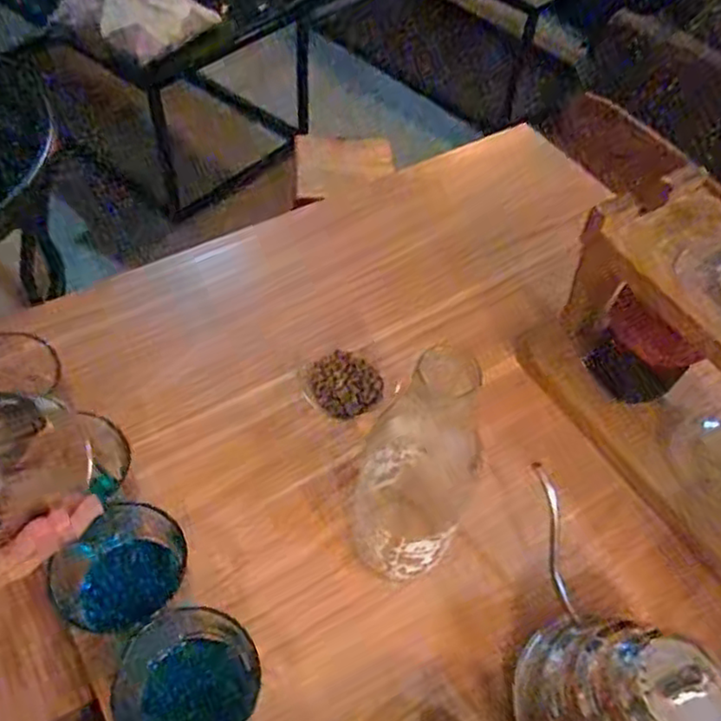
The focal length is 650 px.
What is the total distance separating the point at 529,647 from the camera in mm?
517

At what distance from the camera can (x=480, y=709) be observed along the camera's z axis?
0.497 m

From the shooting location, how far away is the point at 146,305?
0.722 m

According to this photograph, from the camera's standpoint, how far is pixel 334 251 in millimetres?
757

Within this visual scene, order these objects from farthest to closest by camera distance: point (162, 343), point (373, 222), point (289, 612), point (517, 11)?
1. point (373, 222)
2. point (162, 343)
3. point (289, 612)
4. point (517, 11)

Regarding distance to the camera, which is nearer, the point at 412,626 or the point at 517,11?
the point at 517,11

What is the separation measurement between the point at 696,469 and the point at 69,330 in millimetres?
645

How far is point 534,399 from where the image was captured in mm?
676

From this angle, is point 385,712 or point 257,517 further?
point 257,517

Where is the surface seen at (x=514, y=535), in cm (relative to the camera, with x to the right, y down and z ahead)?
(14.0, 16.0, 59.0)

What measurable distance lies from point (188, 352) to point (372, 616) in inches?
13.27

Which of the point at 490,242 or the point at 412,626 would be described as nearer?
the point at 412,626

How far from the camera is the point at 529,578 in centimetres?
56.2

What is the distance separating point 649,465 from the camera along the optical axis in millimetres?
621

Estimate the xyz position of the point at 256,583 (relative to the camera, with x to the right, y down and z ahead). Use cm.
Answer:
(-8.9, 19.2, 54.9)

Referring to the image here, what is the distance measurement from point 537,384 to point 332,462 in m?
0.231

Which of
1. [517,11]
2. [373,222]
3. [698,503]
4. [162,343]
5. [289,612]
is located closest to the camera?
[517,11]

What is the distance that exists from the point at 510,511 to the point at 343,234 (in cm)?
36.7

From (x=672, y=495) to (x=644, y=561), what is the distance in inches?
2.66

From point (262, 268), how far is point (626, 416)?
0.421 meters

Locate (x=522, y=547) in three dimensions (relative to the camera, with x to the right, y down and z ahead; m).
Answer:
(0.146, 0.168, 0.582)

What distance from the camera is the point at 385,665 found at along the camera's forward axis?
0.521 metres

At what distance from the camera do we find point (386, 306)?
72.9cm
